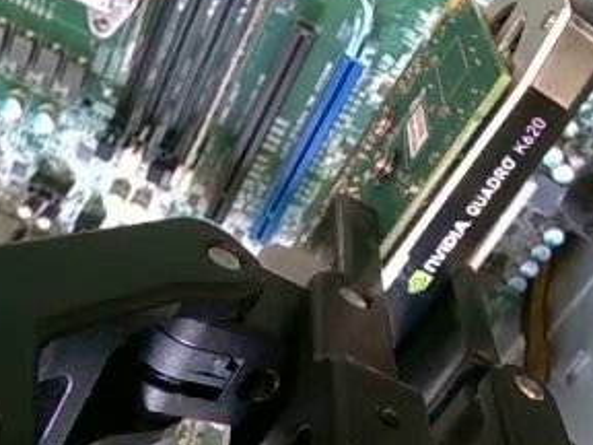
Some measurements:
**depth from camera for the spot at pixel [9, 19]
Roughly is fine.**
roughly 12in

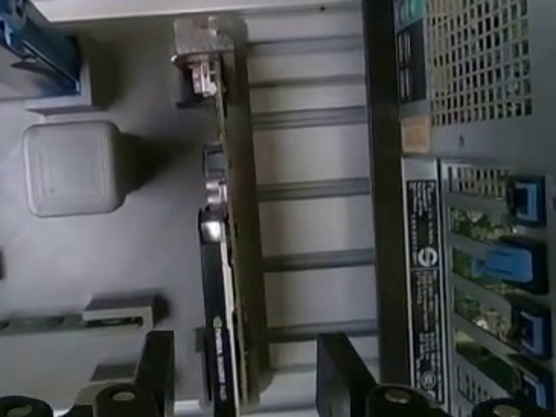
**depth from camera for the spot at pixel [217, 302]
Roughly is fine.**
roughly 10in

